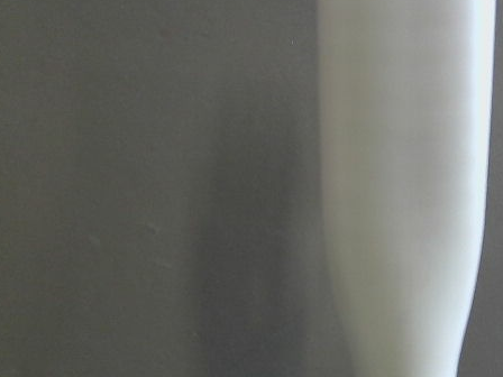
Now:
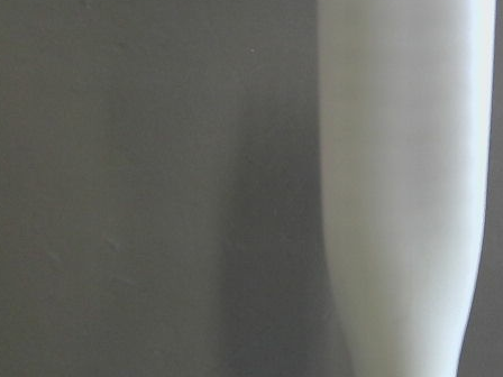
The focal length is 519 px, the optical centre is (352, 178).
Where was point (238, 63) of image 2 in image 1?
[278, 54]
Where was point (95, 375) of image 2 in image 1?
[134, 356]
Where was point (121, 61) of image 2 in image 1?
[164, 49]
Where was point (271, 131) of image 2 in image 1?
[309, 121]
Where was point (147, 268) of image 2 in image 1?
[186, 252]
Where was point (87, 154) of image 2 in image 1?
[128, 139]
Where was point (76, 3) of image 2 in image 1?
out of view
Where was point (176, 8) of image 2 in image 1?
out of view
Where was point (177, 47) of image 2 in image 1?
[219, 37]
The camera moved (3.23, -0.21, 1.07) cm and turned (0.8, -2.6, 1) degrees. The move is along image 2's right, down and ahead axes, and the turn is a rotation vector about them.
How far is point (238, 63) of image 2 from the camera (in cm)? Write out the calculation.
Same point in image 1: (278, 54)
Lens distortion: small
With the camera's turn undone = (278, 54) rotated by (-0.8, 2.6, -1) degrees = (300, 63)
Disparity in x = 300 − 238 = 62 px
Pixels from centre = 300 − 352 = -52 px
Depth = (focal length × move right − pixels from centre × move ahead) / disparity = (519 × 3.23 − (-52) × 1.07) / 62 = (1676.37 − (-55.64)) / 62 = 1732.01 / 62 = 27.9 cm
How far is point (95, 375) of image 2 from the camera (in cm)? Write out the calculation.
Same point in image 1: (134, 356)
Lens distortion: small
With the camera's turn undone = (134, 356) rotated by (-0.8, 2.6, -1) degrees = (163, 364)
Disparity in x = 163 − 95 = 68 px
Pixels from centre = 163 − 352 = -189 px
Depth = (focal length × move right − pixels from centre × move ahead) / disparity = (519 × 3.23 − (-189) × 1.07) / 68 = (1676.37 − (-202.23)) / 68 = 1878.6 / 68 = 27.6 cm
